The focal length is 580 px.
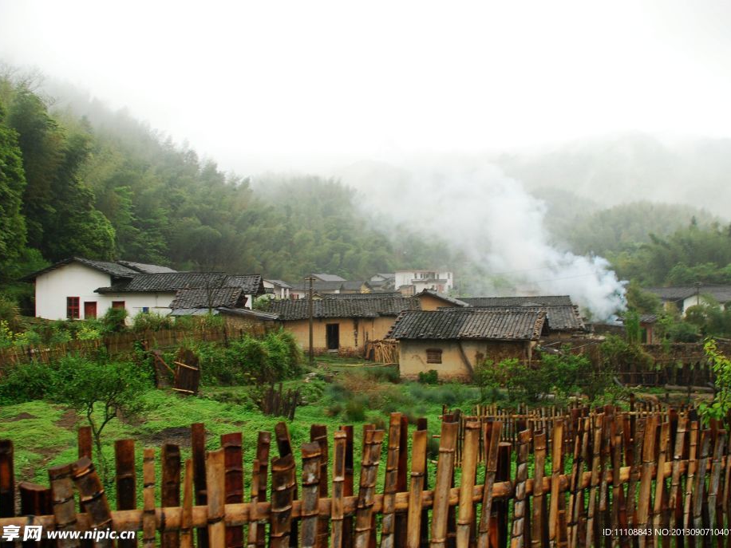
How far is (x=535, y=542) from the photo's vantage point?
4.11m

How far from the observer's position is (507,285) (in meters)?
69.8

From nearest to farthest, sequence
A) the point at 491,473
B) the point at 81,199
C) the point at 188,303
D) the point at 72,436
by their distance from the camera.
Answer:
the point at 491,473 → the point at 72,436 → the point at 188,303 → the point at 81,199

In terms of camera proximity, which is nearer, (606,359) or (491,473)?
(491,473)

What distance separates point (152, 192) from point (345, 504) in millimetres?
52294

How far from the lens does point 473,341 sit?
21.5 meters

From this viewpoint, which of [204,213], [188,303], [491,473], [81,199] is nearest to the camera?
[491,473]

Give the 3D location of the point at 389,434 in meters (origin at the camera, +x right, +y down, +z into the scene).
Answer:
(0.15, 0.97, 3.55)

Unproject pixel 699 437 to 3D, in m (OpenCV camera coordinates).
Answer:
(2.75, 1.35, 4.76)

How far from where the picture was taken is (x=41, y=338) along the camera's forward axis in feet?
66.9

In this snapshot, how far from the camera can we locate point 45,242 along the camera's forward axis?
34.5m

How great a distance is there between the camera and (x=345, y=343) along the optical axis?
3259cm

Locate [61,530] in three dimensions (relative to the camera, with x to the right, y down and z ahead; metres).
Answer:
(-1.48, 1.26, 2.88)

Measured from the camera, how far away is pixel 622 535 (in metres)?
4.46

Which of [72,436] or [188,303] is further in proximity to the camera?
[188,303]

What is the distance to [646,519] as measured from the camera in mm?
4504

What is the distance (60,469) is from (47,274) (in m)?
31.4

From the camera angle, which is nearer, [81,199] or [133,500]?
[133,500]

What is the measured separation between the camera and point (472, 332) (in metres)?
21.5

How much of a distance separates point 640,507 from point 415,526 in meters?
2.08

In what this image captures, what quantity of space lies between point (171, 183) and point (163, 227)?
14.7 meters

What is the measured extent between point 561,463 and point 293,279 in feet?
226

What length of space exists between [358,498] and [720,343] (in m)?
30.5
